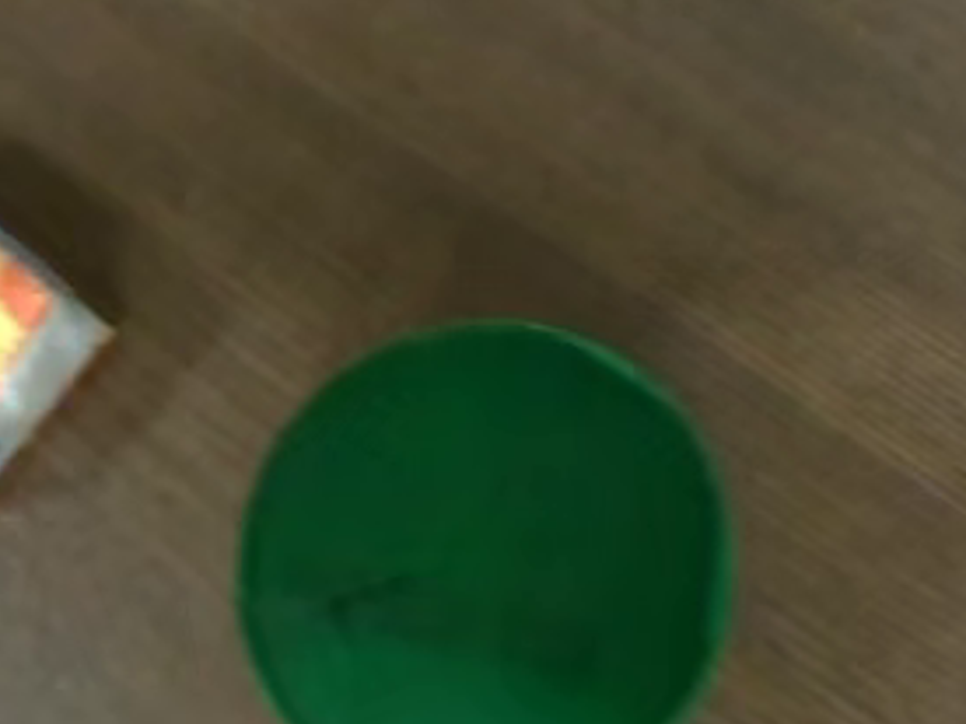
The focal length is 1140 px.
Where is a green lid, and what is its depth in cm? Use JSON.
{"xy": [481, 575], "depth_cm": 14.9}
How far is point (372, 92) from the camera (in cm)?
26.5
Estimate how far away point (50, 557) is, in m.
0.235
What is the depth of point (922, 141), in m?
0.258
